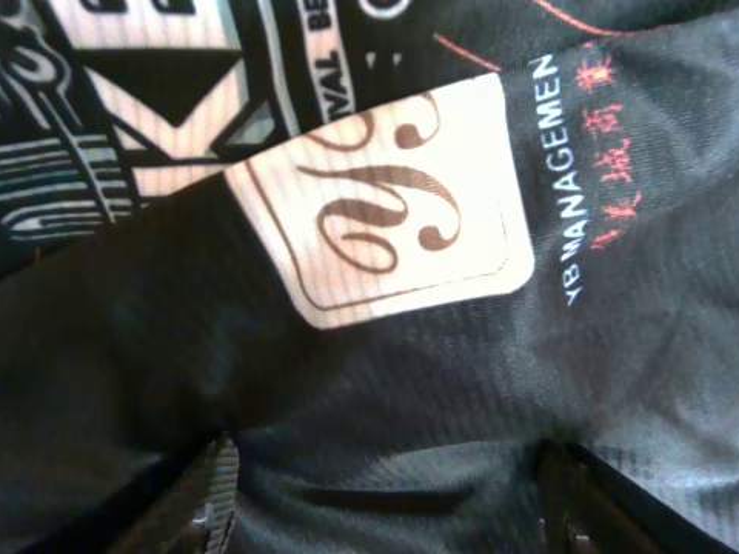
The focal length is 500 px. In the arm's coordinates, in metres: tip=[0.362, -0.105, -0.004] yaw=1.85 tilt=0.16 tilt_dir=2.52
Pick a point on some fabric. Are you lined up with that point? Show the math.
Fabric: pixel (678, 348)
Where the gripper would land: (386, 455)
Offset right in the picture ≈ 0.060 m
Offset up in the picture ≈ 0.017 m
Picture right, in the arm's axes = (cos(yaw), sin(yaw)) = (cos(1.85), sin(1.85)) = (-0.276, 0.961)
Picture up, in the arm's axes = (-sin(yaw), cos(yaw)) = (-0.961, -0.276)
Move = offset right · picture right + offset up · picture up = 0.060 · (-0.276, 0.961) + 0.017 · (-0.961, -0.276) = (-0.033, 0.053) m
Goal = tip + move = (0.362, -0.105) + (-0.033, 0.053) = (0.329, -0.052) m
Length of the move = √((-0.033)² + 0.053²) = 0.062 m
Lined up (within 0.02 m)? 0.062 ≥ 0.02, so no
